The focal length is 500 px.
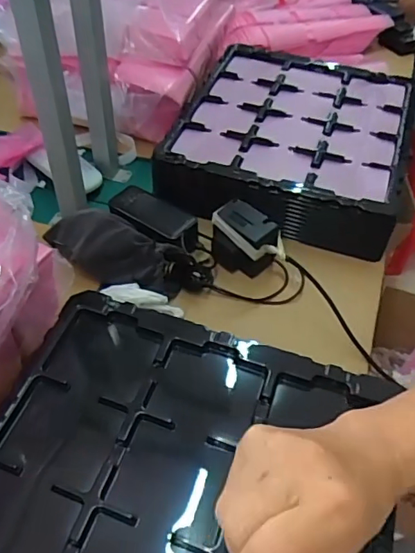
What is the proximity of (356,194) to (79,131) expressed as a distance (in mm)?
464

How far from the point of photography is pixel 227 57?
2.827ft

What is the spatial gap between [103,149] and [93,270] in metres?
0.238

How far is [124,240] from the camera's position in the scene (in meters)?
0.636

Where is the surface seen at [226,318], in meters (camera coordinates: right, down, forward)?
(0.024, 0.053, 0.641)

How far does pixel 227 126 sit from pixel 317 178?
16.8 cm

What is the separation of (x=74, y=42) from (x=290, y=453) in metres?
0.682

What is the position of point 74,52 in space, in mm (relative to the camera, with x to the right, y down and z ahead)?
(-202, -341, 739)

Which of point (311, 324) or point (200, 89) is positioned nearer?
point (311, 324)

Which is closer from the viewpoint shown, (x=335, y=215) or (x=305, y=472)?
(x=305, y=472)

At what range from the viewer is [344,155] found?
2.333 feet

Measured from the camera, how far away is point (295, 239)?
685 millimetres

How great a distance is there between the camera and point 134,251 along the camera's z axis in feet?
2.073

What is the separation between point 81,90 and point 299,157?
35.3cm

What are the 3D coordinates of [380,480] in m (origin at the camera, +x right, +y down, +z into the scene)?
(0.096, 0.113, 0.287)

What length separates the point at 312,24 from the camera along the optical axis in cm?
103.2

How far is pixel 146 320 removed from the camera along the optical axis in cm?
50.7

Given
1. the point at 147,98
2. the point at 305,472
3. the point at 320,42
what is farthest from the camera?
the point at 320,42

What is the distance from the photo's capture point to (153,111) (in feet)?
2.565

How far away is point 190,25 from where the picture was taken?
77.7 centimetres

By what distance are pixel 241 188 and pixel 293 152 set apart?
11.1cm

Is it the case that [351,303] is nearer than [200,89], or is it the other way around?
[351,303]

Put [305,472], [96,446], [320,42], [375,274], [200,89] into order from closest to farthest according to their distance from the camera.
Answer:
[305,472]
[96,446]
[375,274]
[200,89]
[320,42]
